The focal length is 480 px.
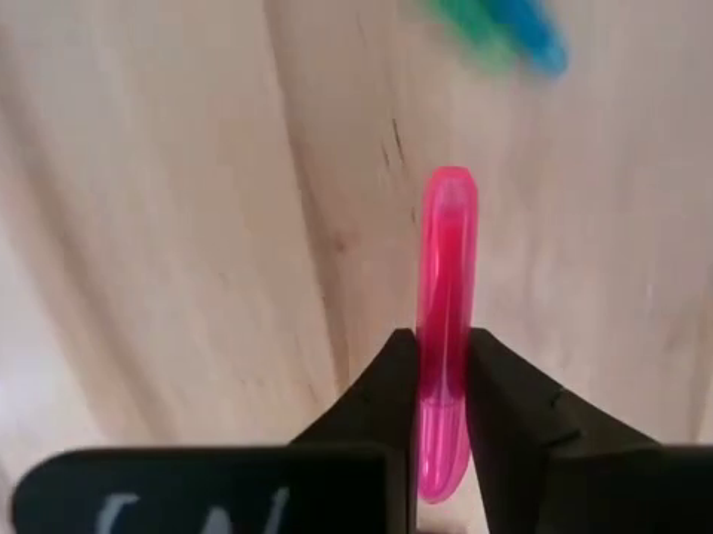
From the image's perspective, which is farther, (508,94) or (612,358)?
(612,358)

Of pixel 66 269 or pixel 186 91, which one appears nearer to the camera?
pixel 186 91

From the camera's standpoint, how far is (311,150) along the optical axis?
0.14 meters

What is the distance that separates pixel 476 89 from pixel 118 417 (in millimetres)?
171

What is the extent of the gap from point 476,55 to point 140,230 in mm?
114

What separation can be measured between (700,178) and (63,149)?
0.19 metres

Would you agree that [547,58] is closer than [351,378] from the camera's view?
Yes

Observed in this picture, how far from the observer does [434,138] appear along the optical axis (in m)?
0.14

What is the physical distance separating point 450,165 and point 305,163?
43 millimetres

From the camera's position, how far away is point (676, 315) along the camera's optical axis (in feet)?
0.52

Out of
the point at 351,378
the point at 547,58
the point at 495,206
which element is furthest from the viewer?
the point at 351,378

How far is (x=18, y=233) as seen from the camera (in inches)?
6.28

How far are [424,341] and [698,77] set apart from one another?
11.4 centimetres

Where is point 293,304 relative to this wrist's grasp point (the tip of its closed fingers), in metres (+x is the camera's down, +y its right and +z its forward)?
(-0.007, -0.041, 0.056)

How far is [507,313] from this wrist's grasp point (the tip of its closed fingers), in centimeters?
6.2

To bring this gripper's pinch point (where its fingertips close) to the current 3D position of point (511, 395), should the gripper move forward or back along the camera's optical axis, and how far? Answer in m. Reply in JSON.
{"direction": "back", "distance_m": 0.037}

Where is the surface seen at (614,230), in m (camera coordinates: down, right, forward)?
(-0.012, 0.083, 0.148)

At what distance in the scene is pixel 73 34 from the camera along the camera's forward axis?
0.445ft

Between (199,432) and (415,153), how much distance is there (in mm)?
132

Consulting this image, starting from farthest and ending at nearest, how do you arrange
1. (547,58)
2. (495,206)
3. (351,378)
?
1. (351,378)
2. (495,206)
3. (547,58)

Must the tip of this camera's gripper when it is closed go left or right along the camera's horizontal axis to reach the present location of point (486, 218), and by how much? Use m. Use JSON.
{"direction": "right", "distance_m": 0.021}

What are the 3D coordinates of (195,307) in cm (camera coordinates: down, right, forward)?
(1.4, -5.4, 16.7)

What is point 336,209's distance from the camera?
15.0 centimetres

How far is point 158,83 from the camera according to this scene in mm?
139

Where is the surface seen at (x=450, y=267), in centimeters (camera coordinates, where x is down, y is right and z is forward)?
(0.0, 1.8, 8.9)

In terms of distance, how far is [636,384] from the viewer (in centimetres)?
17.0

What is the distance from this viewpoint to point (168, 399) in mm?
183
